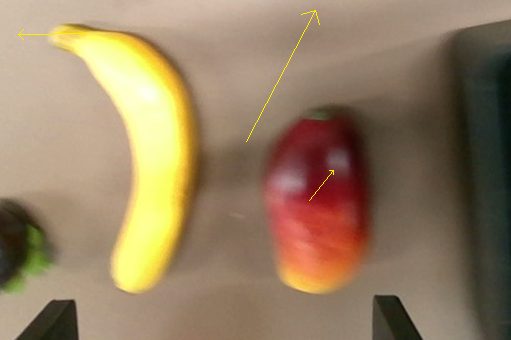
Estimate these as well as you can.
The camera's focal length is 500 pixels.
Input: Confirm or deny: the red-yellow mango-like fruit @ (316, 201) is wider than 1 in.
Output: yes
